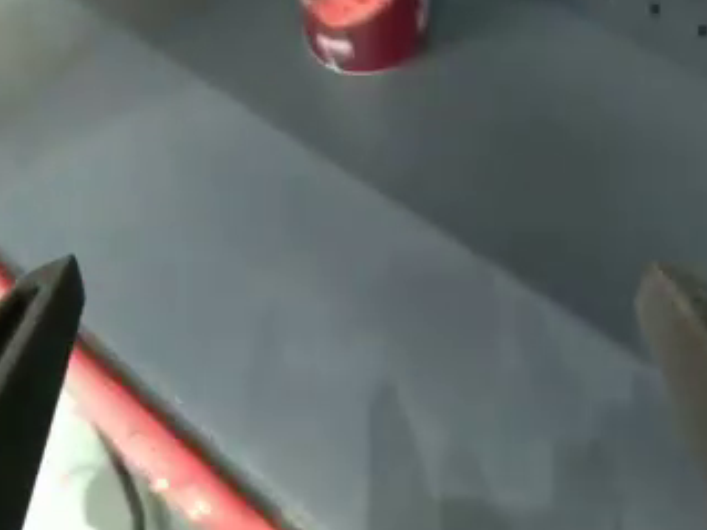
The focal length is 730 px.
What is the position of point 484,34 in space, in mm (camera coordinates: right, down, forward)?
(69, -123, 399)

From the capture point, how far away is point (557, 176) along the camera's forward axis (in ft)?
1.168

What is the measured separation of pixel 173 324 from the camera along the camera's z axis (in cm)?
32.8

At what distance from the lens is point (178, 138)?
1.243 ft

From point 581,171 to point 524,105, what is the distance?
0.047 meters

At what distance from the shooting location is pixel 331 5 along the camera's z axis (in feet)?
1.155

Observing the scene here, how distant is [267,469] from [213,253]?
0.108 m

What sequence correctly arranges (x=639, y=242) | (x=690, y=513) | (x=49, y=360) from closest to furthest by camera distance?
(x=49, y=360) → (x=690, y=513) → (x=639, y=242)

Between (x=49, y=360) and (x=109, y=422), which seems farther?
(x=109, y=422)

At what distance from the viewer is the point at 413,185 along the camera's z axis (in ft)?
1.173

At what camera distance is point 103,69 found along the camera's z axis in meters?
0.404

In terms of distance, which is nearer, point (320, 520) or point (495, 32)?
point (320, 520)

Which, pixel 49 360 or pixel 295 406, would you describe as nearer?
pixel 49 360

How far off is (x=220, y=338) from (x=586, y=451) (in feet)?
0.526

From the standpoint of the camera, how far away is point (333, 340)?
320 millimetres

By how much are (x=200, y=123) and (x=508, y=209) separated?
0.164m

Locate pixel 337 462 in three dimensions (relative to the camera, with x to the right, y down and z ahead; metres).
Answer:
(-0.007, 0.080, 0.291)

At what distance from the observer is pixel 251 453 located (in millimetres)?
295

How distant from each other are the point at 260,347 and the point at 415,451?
3.22 inches

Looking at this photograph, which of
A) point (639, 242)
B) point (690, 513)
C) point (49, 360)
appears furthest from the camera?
point (639, 242)

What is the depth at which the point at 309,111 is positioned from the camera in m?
0.383

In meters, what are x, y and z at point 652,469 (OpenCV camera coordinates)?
(0.115, 0.079, 0.281)

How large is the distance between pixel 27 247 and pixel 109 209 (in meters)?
0.044
